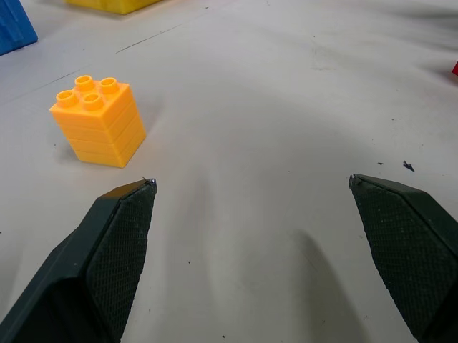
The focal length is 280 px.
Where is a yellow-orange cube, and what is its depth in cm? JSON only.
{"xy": [98, 122], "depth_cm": 13.4}
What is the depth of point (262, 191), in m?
0.140
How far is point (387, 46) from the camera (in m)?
0.246
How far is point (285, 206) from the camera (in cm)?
13.3
